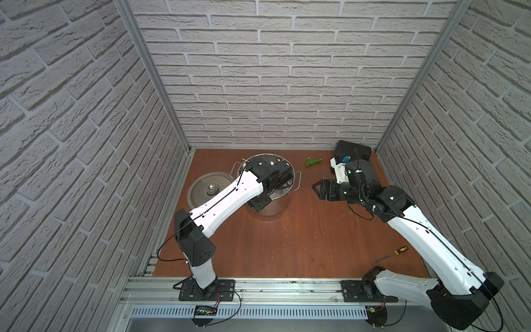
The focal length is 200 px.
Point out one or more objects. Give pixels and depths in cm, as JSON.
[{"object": "green plastic tap", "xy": [309, 161], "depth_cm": 115.5}, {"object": "white vent grille", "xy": [185, 312], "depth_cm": 71.4}, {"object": "aluminium front rail", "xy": [252, 292], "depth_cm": 77.2}]
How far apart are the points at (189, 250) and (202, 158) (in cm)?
80.9
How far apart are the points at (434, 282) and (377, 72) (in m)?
0.829
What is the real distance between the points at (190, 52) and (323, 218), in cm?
94.3
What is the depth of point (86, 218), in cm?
59.0
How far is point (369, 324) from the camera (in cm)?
70.0
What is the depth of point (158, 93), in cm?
95.2
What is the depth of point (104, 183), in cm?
64.9
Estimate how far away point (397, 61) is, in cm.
87.2
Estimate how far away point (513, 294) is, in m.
0.561
